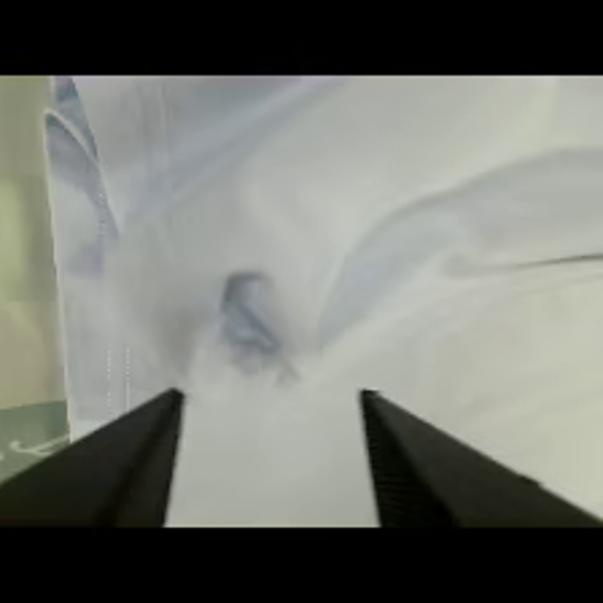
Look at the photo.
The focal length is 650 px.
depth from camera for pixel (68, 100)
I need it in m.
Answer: Approximately 0.171 m.
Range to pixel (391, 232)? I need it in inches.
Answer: Approximately 9.4 in.
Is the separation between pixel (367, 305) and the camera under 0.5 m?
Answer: yes
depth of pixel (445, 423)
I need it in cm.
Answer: Somewhere near 30.8 cm.
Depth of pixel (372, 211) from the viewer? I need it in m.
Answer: Roughly 0.229 m.
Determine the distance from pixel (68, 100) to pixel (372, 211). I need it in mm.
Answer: roughly 108 mm
